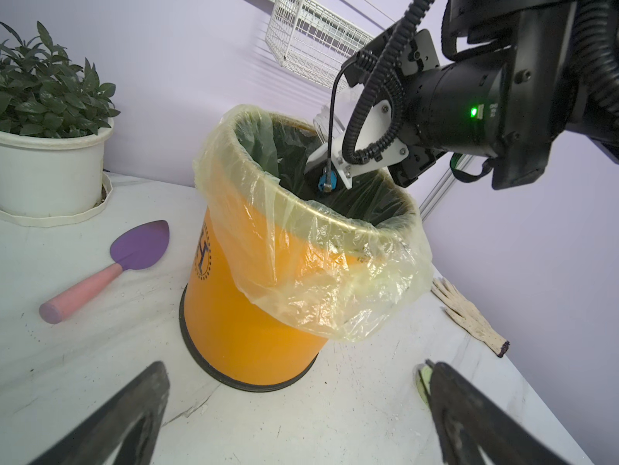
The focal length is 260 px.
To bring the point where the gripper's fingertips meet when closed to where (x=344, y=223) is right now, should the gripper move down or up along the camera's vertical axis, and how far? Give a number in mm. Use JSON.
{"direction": "up", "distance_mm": 55}

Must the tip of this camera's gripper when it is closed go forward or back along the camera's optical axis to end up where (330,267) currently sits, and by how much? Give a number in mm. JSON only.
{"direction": "forward", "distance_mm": 103}

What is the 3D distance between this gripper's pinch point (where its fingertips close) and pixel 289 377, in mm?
287

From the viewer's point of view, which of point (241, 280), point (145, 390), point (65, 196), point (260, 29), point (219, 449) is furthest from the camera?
point (260, 29)

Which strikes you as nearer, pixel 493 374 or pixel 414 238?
pixel 414 238

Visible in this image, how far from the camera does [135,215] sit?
0.46 metres

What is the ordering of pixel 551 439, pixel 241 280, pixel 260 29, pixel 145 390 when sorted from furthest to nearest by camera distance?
pixel 551 439, pixel 260 29, pixel 241 280, pixel 145 390

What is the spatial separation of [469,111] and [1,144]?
1.543 feet

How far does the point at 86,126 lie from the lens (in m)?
0.34

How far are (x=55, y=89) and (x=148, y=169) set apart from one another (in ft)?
0.82

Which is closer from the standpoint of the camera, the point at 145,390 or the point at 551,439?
the point at 145,390

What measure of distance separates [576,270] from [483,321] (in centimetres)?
22.2

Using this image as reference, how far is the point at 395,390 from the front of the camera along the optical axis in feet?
1.45

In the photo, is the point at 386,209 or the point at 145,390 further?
the point at 386,209

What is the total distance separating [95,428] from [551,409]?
0.87 meters

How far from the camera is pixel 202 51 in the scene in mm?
467

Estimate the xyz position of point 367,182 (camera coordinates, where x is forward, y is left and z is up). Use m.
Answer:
(0.361, -0.079, 0.065)

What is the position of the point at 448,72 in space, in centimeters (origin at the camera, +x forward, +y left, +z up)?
(17.7, -9.4, 10.1)

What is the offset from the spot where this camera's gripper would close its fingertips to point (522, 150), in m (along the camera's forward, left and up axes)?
(0.055, -0.123, 0.093)

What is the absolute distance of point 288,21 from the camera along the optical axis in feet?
1.47

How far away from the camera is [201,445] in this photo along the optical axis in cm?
28.2

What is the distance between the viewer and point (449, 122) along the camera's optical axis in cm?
17.2

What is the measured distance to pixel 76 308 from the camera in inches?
11.87

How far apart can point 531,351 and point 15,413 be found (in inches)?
36.15

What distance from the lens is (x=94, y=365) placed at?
0.29 m

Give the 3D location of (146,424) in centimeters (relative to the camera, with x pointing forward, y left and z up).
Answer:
(8.0, 5.0, -5.5)

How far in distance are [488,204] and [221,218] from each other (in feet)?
2.68
